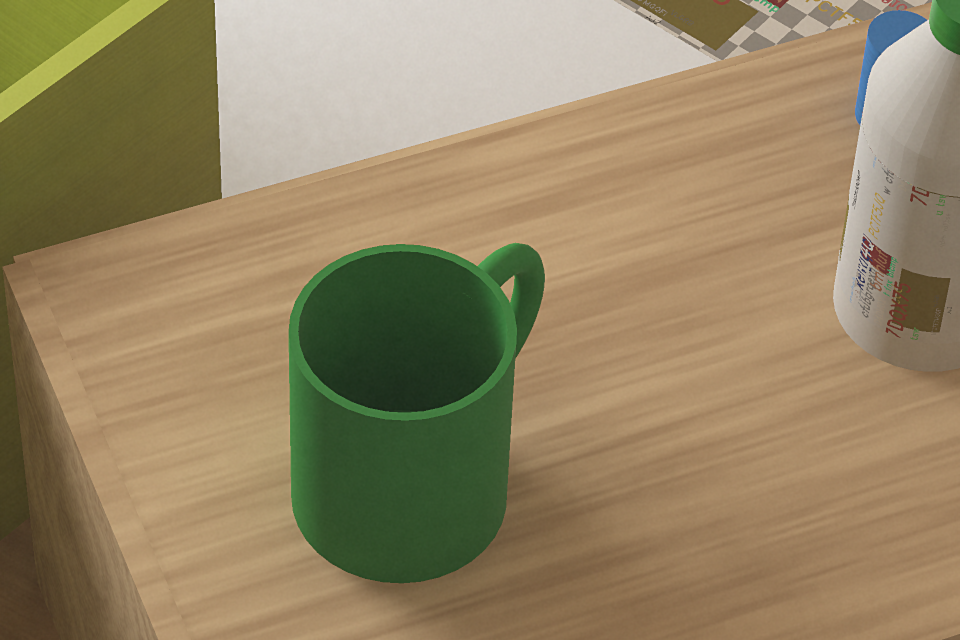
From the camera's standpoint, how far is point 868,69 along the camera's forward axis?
1.26m

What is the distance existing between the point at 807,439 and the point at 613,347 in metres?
0.07

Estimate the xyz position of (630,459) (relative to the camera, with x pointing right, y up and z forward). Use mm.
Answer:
(50, -46, 1180)

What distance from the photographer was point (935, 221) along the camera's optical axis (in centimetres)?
115.0

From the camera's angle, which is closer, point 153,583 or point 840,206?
point 153,583

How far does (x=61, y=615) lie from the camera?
1.33m

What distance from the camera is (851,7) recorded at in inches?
109.86

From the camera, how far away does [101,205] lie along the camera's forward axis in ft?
4.27

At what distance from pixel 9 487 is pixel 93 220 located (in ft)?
0.40

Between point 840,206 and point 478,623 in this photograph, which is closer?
point 478,623

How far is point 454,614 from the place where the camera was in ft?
3.73

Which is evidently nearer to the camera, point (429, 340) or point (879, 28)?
point (429, 340)

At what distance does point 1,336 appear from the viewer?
51.06 inches

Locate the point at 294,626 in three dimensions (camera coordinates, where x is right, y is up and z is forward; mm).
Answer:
(-59, -97, 1133)

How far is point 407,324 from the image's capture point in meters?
1.15

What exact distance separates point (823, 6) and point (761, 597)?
1.69 m

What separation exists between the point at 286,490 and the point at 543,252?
135mm
